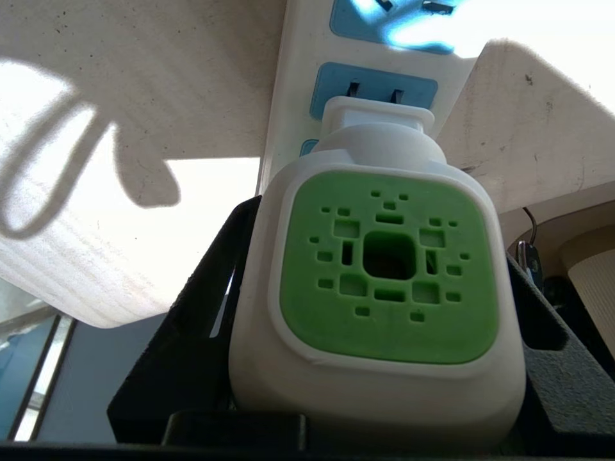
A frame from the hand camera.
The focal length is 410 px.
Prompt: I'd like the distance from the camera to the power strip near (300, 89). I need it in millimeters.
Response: 148 millimeters.

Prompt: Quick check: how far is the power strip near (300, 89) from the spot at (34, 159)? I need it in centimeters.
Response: 14.0 centimeters.

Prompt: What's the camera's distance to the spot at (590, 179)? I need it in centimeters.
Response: 21.2 centimeters.

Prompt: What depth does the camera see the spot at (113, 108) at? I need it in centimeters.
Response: 18.2 centimeters.

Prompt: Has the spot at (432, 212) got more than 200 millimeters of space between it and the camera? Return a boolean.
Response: False

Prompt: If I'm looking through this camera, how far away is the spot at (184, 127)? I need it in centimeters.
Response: 18.9 centimeters.

